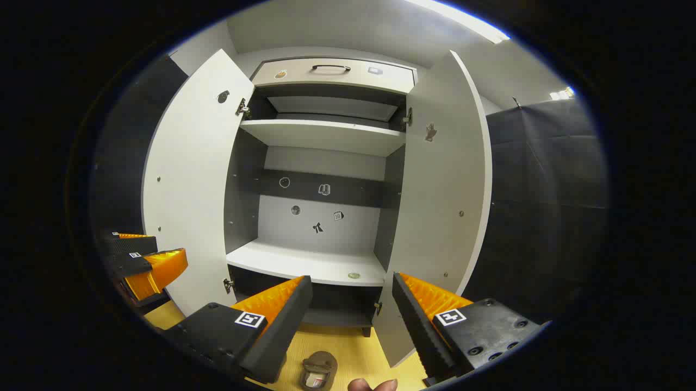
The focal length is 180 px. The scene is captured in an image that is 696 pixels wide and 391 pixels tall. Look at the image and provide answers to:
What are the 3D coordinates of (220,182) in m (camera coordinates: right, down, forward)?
(-0.326, -0.050, 0.353)

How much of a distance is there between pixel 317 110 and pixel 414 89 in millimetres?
397

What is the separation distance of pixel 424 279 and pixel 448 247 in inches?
3.36

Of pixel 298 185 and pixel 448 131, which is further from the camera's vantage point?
pixel 298 185

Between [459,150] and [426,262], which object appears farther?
[426,262]

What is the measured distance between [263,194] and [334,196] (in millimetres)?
300

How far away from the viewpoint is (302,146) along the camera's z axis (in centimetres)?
65.7

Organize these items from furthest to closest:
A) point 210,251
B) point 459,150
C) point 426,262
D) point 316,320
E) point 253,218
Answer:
point 253,218, point 316,320, point 210,251, point 426,262, point 459,150

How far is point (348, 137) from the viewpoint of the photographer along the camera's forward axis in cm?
49.7

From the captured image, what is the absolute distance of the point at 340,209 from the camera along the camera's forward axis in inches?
27.75

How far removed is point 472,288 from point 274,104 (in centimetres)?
148.0

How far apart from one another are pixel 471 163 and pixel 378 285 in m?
0.40

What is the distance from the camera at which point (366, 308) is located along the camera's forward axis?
51.2 cm

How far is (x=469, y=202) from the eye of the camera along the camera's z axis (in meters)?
0.18

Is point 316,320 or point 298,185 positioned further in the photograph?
point 298,185

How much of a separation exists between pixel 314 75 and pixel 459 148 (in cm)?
44.6

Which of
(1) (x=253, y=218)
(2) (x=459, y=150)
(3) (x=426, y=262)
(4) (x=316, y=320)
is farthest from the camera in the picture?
(1) (x=253, y=218)

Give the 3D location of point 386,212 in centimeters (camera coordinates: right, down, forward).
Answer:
(12.9, 5.1, 59.9)

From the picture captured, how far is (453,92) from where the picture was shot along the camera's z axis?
7.76 inches

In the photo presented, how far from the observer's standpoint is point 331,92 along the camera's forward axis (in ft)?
1.45

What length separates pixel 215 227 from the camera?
0.34m

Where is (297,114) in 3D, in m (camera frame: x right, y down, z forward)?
(-0.220, -0.410, 0.640)

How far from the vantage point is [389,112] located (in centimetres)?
56.2
